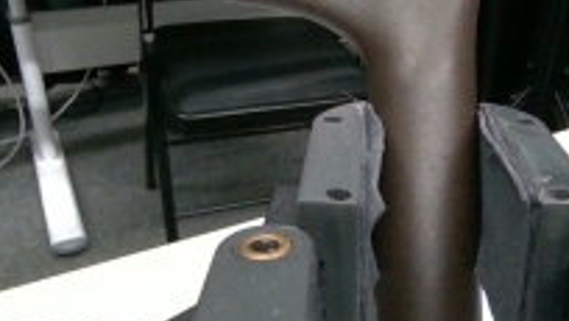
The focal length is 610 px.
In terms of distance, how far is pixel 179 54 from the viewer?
1.176 m

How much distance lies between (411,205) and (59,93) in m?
1.832

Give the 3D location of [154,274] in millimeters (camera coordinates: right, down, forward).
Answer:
(-76, 69, 383)

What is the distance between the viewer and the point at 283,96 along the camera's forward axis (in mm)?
1086

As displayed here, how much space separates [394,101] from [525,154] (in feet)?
0.087

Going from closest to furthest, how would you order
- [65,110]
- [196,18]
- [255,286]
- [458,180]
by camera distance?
[255,286], [458,180], [196,18], [65,110]

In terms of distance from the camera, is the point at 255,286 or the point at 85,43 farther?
the point at 85,43

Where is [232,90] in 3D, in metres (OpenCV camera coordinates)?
(-0.085, -0.122, 1.084)

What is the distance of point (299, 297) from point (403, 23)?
6.1 cm

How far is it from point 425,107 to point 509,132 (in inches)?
0.60

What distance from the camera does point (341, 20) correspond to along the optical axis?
0.114 meters

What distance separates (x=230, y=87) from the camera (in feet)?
3.562

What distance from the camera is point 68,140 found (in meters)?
1.760

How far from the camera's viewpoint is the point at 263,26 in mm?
1315

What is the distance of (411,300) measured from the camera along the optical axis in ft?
0.321

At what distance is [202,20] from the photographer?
57.59 inches

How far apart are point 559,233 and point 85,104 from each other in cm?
197.4

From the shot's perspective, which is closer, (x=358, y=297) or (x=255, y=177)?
(x=358, y=297)

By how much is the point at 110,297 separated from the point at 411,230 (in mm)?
299

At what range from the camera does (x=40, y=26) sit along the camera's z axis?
1.436 metres

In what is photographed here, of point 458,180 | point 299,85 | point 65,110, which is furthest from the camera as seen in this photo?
point 65,110

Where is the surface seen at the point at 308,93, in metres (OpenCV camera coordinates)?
(0.046, -0.120, 1.091)

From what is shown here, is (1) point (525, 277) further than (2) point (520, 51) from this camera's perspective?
No
